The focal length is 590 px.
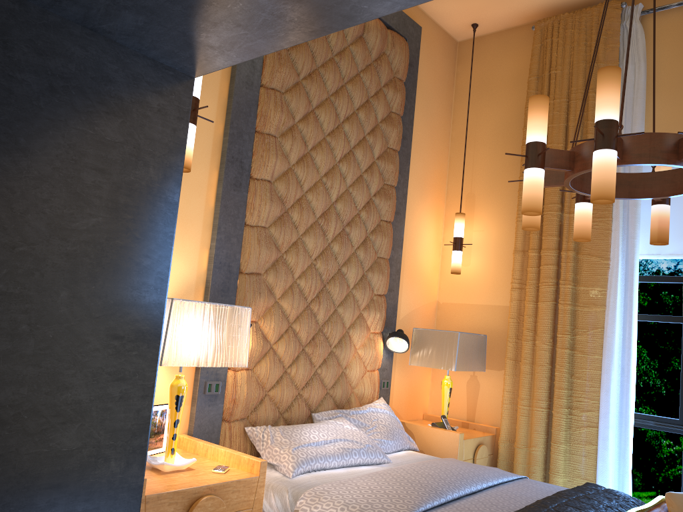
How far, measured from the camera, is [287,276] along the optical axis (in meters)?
3.81

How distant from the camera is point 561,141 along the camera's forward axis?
4.67m

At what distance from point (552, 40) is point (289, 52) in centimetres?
235

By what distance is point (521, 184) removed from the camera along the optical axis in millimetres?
4837

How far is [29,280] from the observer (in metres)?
1.49

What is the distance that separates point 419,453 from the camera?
168 inches

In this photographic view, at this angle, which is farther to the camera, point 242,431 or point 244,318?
point 242,431

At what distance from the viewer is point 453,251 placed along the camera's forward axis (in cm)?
511

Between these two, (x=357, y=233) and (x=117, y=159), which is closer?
(x=117, y=159)

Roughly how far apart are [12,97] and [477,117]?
15.0 feet

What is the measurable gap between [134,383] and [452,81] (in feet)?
15.4

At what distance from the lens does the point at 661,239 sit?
297 centimetres

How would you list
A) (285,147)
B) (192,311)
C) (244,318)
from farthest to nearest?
(285,147) > (244,318) > (192,311)

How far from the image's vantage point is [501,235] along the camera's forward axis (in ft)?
16.7

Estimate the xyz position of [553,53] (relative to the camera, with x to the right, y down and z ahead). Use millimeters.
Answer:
(1726, -1751, 4819)

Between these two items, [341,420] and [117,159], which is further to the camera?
[341,420]

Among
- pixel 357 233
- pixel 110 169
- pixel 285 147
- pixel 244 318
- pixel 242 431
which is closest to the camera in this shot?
pixel 110 169

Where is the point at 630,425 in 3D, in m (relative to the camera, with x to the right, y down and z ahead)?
(2.04, 1.11, 4.18)

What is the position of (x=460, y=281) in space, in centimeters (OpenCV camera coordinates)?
(107, 11, 529)

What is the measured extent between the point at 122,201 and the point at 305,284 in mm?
2308

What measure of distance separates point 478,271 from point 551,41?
1.99m

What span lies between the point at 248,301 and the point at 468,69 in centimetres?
336

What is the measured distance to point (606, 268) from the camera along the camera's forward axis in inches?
172
